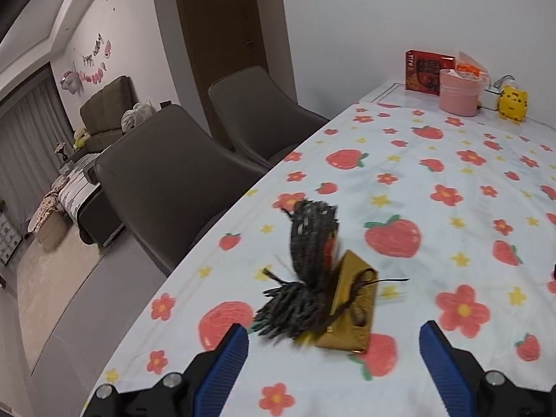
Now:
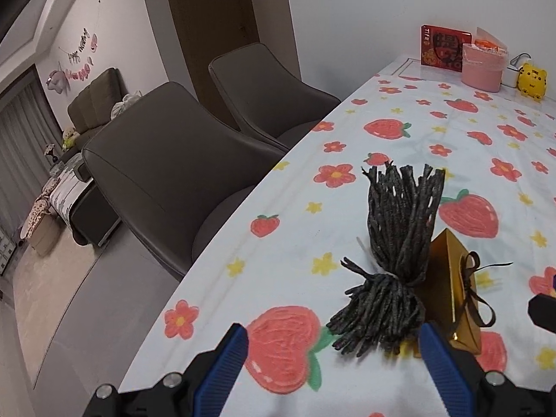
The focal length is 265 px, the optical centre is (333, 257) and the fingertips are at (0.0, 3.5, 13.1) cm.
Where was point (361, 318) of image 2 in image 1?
[271, 311]
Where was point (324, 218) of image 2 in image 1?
[273, 237]
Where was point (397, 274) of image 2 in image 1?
[306, 282]
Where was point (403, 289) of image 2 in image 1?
[308, 293]
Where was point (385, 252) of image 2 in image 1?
[299, 266]
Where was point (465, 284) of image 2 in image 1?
[352, 293]
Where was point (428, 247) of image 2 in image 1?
[323, 264]
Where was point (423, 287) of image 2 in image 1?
[325, 294]
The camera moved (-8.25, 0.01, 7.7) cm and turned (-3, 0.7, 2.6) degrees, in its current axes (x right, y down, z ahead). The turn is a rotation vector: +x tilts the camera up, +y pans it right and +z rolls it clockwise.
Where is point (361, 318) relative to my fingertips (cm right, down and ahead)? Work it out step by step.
Same point in image 1: (271, 311)
Lens distortion: small
With the camera's turn undone = (271, 311) rotated by (3, -0.7, -2.6) degrees = (270, 300)
Shift in x = 270 - 361 = -91 px
Pixels from centre = 270 - 333 = -63 px
Depth = (focal length × move right - pixels from centre × move ahead) / shift = (265 × (-8.25) - (-63) × 7.7) / (-91) = (-2186.25 - (-485.1)) / (-91) = -1701.15 / (-91) = 18.7 cm
Right of the camera ≈ 2.1 cm
Down from the camera ≈ 4.4 cm
From the fingertips = (right, down, depth) - fingertips = (2.1, 4.4, 18.7) - (0.0, 3.5, 13.1) = (2.1, 0.9, 5.6) cm
Would closing now pinch that exact spot? no
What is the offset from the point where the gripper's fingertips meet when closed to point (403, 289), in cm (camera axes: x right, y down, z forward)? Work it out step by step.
Same point in image 1: (308, 293)
Lens distortion: small
With the camera's turn undone = (308, 293) rotated by (3, -0.7, -2.6) degrees = (306, 280)
Shift in x = 306 - 403 = -97 px
Pixels from centre = 306 - 333 = -27 px
Depth = (focal length × move right - pixels from centre × move ahead) / shift = (265 × (-8.25) - (-27) × 7.7) / (-97) = (-2186.25 - (-207.9)) / (-97) = -1978.35 / (-97) = 20.4 cm
Right of the camera ≈ 5.6 cm
Down from the camera ≈ 2.5 cm
From the fingertips = (right, down, depth) - fingertips = (5.6, 2.5, 20.4) - (0.0, 3.5, 13.1) = (5.6, -1.0, 7.3) cm
Would closing now pinch that exact spot? no
